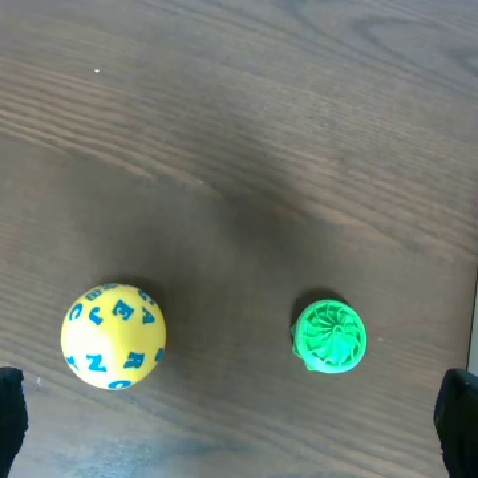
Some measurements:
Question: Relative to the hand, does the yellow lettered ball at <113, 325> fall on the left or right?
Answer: For the yellow lettered ball at <113, 325>, it's left.

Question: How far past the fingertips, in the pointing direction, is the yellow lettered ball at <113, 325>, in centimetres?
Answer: Estimated 13.4 centimetres.

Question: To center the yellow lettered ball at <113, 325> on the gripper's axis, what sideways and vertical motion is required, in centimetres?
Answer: Shift 6.4 centimetres left and 8.4 centimetres down.

